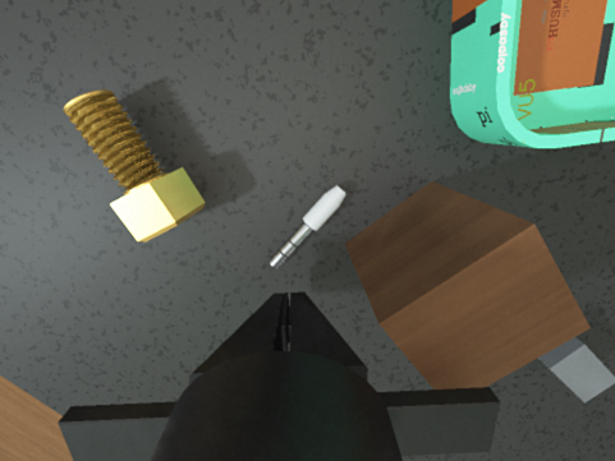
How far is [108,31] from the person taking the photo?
12.4 cm

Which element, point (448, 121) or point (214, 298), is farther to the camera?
point (214, 298)

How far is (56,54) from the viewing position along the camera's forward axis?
0.412 ft

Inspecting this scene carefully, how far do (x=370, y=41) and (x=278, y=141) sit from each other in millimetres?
59

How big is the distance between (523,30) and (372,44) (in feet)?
0.212

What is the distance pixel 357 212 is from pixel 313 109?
0.181ft

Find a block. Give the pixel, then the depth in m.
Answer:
[463,287], 0.093 m

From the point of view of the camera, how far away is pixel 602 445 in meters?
0.224

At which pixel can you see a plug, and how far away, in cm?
(310, 224), 14.6 cm

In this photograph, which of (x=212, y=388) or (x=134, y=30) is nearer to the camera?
(x=212, y=388)

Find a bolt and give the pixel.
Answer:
(133,167)

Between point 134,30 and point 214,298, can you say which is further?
point 214,298

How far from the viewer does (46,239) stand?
6.02 inches

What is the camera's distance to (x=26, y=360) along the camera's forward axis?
17.7 cm

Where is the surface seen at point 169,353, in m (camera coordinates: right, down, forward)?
(-0.082, 0.073, 0.180)

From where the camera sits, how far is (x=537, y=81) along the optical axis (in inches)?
5.30

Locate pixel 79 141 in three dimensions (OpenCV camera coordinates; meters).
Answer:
(-0.105, -0.041, 0.138)

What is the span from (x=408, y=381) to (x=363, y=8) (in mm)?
208

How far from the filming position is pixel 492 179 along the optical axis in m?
0.152

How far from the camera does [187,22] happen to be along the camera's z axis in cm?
12.4
